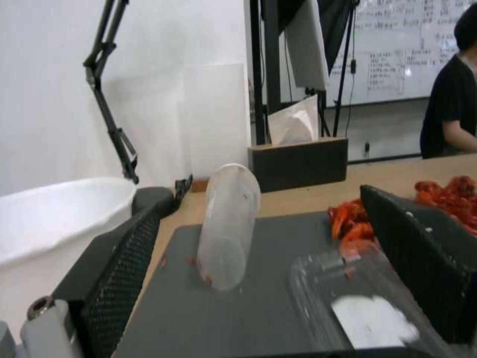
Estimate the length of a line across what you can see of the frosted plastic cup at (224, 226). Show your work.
Actual size: about 6.9 cm
Edges: (202, 223), (253, 231)
Size in the image = sqrt((253 - 202)^2 + (231 - 223)^2) = 52 px
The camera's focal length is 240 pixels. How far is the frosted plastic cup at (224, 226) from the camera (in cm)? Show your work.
Distance = focal length * actual size / size in the image = 240 * 6.9 / 52 = 31.8 cm
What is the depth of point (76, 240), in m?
0.22
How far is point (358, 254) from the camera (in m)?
0.29
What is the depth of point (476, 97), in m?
1.57
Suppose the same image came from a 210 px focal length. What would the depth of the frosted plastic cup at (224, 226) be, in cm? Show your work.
Distance = focal length * actual size / size in the image = 210 * 6.9 / 52 = 27.9 cm
